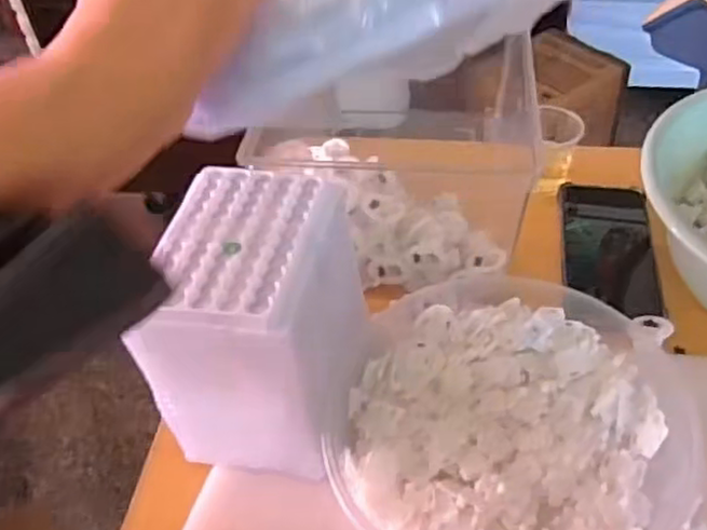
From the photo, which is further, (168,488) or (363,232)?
(363,232)

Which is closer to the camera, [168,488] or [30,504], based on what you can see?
[168,488]

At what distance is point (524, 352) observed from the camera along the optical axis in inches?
19.85

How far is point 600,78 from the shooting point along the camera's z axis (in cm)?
137.4

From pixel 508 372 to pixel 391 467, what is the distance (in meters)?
0.109

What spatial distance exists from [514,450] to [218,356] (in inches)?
7.88

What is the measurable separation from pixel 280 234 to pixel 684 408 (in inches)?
10.99

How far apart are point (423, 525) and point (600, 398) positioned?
146mm

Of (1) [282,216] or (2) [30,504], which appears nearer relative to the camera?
(1) [282,216]

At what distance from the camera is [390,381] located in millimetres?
499

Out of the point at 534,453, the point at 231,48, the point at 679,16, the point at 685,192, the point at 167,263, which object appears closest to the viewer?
the point at 231,48

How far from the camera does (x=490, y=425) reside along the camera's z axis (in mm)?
478

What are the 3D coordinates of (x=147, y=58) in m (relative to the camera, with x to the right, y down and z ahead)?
(-0.063, -0.064, 0.231)

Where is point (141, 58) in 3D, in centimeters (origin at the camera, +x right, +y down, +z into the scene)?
(-6.4, -6.3, 23.0)

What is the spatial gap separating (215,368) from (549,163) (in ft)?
1.309

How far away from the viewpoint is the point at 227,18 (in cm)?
24.9

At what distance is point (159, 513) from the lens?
1.555ft

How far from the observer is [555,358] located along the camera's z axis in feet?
1.634

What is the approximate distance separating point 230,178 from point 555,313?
0.795ft

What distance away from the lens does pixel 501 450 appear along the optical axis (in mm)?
465

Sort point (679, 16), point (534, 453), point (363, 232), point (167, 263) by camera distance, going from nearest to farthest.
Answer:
point (167, 263)
point (534, 453)
point (363, 232)
point (679, 16)

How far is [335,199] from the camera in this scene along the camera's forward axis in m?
0.458

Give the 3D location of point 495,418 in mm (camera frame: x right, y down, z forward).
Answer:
(96, 102, 481)
